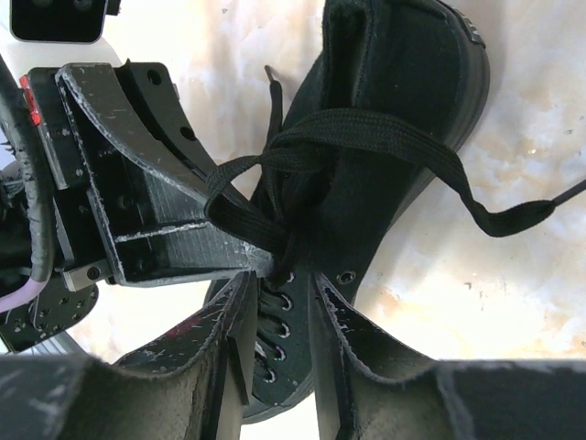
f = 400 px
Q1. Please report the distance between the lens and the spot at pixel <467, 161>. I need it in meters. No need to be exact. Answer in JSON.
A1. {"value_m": 0.16}

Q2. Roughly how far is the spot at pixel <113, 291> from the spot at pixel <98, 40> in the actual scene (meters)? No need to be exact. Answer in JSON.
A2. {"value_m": 0.30}

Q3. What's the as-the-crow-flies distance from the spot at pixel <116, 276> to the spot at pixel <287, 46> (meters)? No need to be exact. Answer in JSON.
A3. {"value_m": 0.15}

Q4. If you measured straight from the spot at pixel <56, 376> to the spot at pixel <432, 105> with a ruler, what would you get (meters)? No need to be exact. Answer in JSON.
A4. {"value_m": 0.12}

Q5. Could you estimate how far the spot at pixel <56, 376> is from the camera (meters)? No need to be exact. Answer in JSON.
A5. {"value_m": 0.03}

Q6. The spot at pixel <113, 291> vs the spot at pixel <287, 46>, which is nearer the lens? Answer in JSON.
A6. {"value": "spot at pixel <287, 46>"}

